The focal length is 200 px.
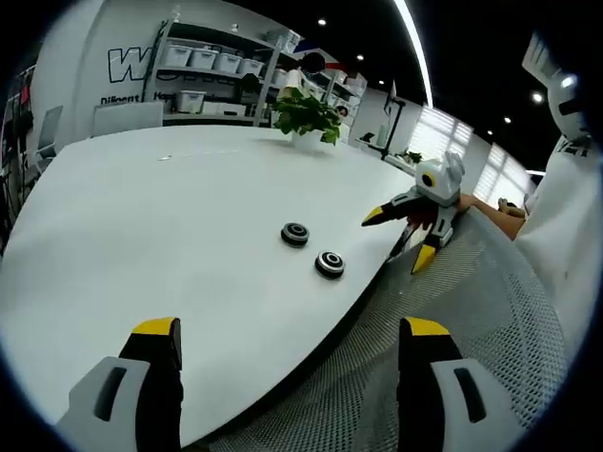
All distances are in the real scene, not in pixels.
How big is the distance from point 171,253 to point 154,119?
42.54 inches

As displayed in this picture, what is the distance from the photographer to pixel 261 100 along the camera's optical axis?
2.257 m

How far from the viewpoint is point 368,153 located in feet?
6.007

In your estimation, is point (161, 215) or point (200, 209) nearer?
point (161, 215)

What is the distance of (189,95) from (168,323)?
2486mm

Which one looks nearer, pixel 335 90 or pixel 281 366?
pixel 281 366

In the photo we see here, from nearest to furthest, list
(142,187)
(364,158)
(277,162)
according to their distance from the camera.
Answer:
(142,187)
(277,162)
(364,158)

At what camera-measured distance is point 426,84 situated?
107.64 inches

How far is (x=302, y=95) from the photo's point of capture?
0.851 m

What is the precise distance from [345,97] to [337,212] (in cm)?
474.8

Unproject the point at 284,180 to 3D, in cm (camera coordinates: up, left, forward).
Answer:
(12.2, 4.5, 52.6)

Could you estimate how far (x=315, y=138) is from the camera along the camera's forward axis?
3.003 ft

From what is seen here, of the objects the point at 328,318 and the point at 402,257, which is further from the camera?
the point at 402,257

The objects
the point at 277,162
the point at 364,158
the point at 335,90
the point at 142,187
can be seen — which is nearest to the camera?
the point at 142,187

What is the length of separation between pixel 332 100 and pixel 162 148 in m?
3.784

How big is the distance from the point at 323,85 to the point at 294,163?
369.2 centimetres

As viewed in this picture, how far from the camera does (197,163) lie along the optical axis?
18.88 inches

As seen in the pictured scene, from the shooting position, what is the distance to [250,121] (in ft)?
8.356

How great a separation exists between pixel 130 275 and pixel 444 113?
6.471 metres

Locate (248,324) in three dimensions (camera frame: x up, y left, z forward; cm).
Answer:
(-9.9, 5.3, 17.9)

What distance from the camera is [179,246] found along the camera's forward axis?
23.2 cm

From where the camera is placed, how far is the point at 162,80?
1509 millimetres

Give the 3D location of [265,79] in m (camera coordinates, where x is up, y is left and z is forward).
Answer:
(1.894, 0.454, 2.069)
